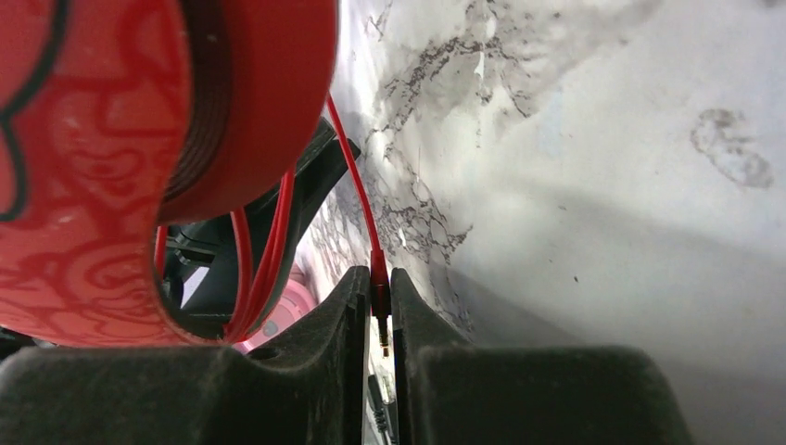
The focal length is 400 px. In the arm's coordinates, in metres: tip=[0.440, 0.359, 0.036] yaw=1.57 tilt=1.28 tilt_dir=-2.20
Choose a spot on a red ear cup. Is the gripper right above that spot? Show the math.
Red ear cup: pixel (82, 67)
Where the gripper would land: (425, 269)
Offset right in the picture ≈ 0.071 m (as if seen from straight overhead; perspective puts the point's pixel left of the landing spot)
Offset up in the picture ≈ 0.064 m
Picture right, in the arm's axes = (cos(yaw), sin(yaw)) = (cos(1.57), sin(1.57)) = (0.001, 1.000)
Picture up, in the arm's axes = (-sin(yaw), cos(yaw)) = (-1.000, 0.001)
Move = offset right × picture right + offset up × picture up = 0.071 × (0.001, 1.000) + 0.064 × (-1.000, 0.001) = (-0.064, 0.071) m
New position = tip + move = (0.440, 0.359) + (-0.064, 0.071) = (0.376, 0.430) m
Length of the move = √((-0.064)² + 0.071²) = 0.096 m
Lined up (within 0.02 m)? 0.096 ≥ 0.02, so no
